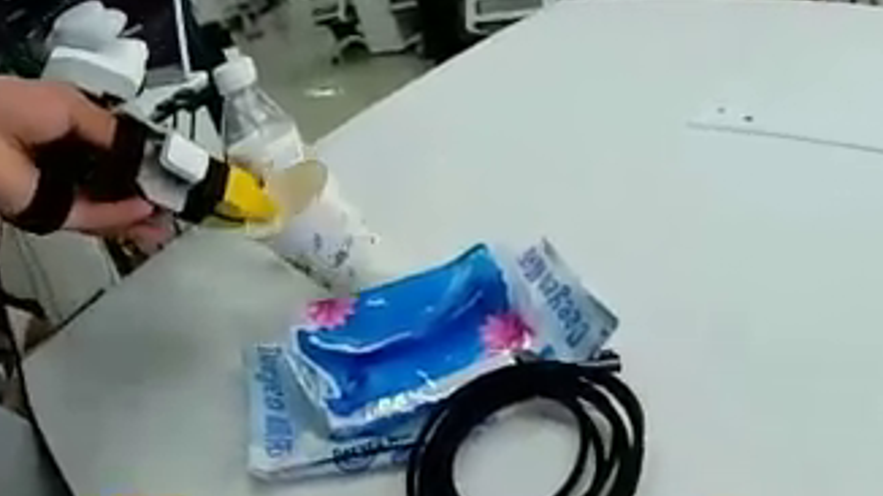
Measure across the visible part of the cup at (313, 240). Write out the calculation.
Real size ≈ 5.9 cm
Endpoints: (286, 261), (353, 211)
Size in pixels = √((353 − 286)² + (261 − 211)²) = 84 px
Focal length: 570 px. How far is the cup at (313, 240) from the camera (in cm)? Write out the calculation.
Distance from the camera = focal length × real size / size in pixels = 570 × 5.9 / 84 = 40.0 cm
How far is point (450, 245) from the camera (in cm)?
44.3
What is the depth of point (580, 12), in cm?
100.6
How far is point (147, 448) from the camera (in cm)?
33.2
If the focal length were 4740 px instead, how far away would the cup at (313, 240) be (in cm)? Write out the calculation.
Distance from the camera = focal length × real size / size in pixels = 4740 × 5.9 / 84 = 332.9 cm
